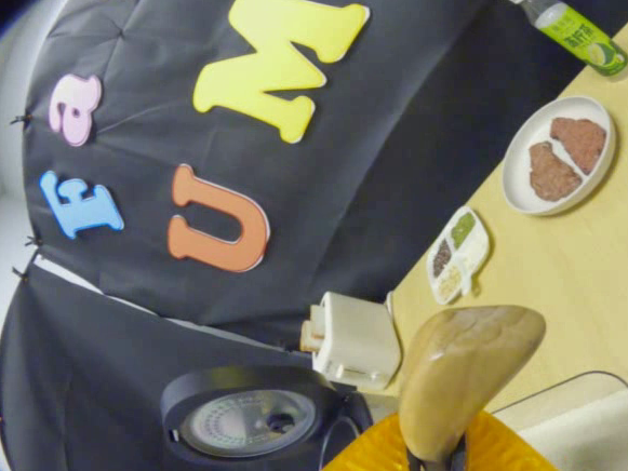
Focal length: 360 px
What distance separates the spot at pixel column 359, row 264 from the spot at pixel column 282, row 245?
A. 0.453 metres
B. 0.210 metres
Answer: B
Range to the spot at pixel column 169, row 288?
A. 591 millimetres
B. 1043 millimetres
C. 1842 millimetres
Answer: B
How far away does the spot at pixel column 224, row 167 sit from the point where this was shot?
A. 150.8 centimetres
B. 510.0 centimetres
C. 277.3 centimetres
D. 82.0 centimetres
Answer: D
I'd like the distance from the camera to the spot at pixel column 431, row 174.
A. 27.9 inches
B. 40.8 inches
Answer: A
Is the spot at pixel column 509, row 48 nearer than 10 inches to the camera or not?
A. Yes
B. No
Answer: B
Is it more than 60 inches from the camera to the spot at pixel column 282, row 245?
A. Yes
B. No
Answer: B
